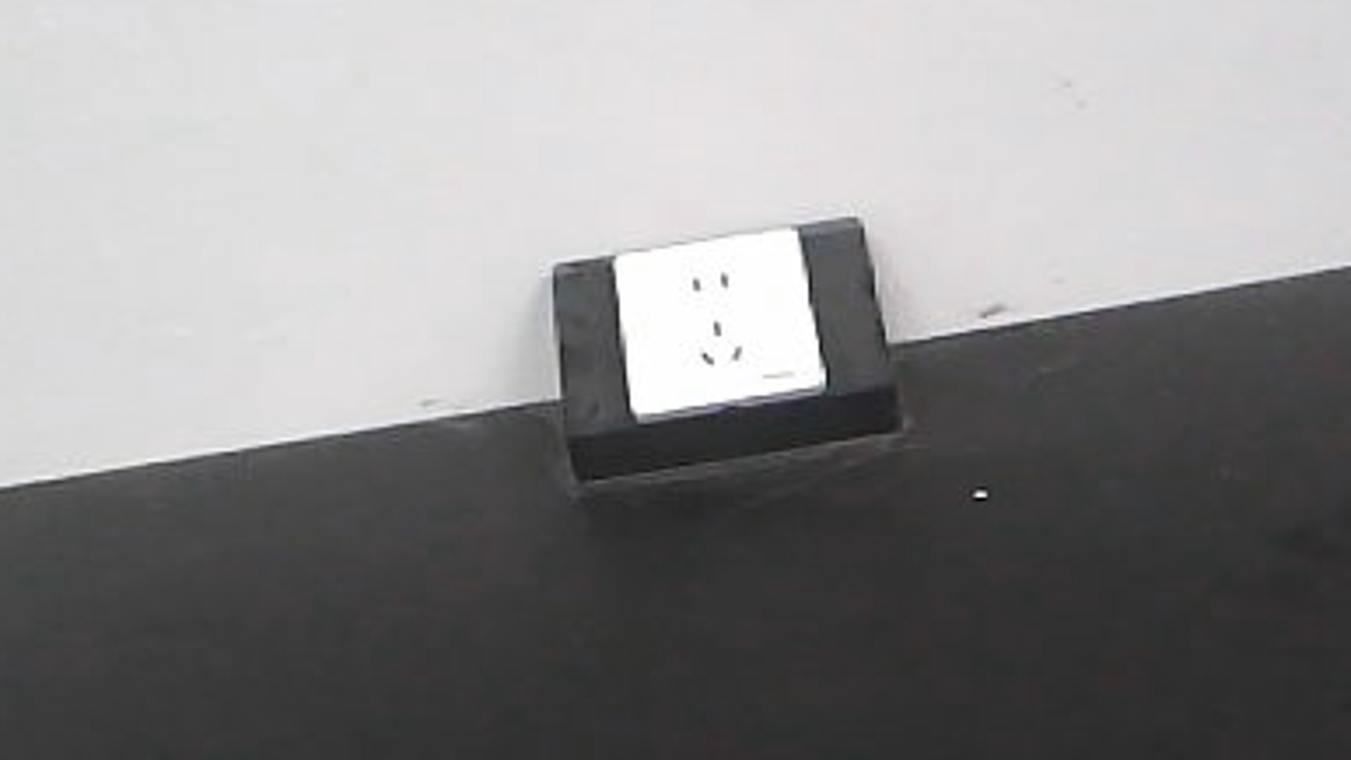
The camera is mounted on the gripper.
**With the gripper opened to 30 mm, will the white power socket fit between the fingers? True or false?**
False.

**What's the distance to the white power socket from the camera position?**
Looking through the camera, the white power socket is about 763 mm away.

